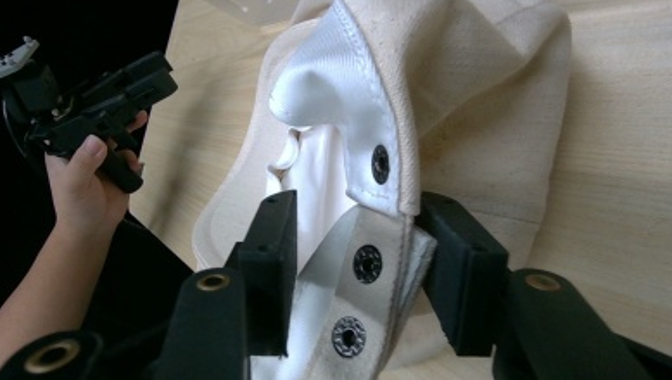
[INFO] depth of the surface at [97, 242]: 38.8cm
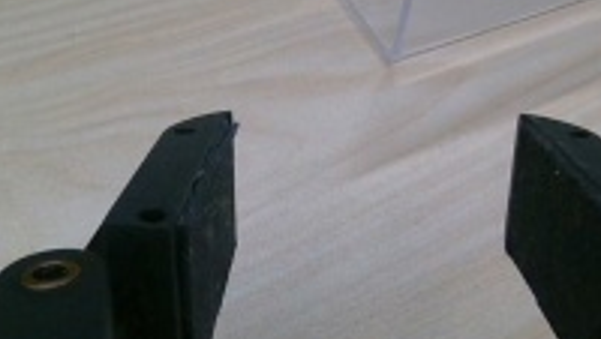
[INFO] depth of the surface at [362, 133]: 18.1cm
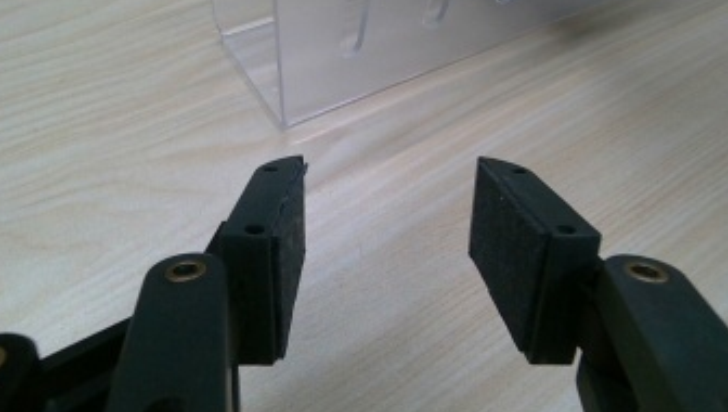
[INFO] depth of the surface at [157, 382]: 5.3cm
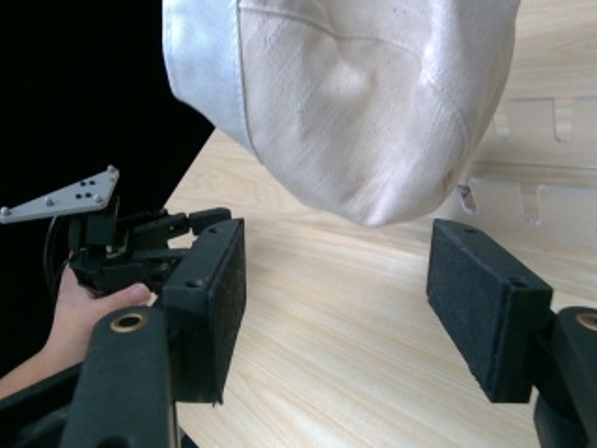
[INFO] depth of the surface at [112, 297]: 33.4cm
